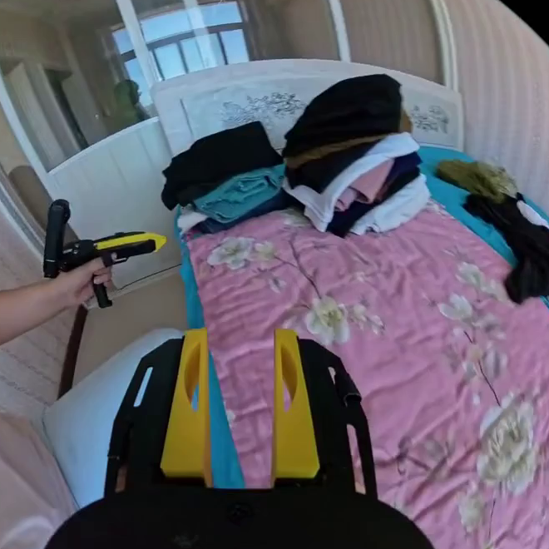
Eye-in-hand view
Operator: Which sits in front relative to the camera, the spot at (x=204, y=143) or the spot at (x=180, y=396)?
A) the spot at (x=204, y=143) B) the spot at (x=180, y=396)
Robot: B)
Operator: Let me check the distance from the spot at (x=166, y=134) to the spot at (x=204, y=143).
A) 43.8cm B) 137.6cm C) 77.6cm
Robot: A)
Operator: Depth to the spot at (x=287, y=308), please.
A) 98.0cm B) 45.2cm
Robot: B)
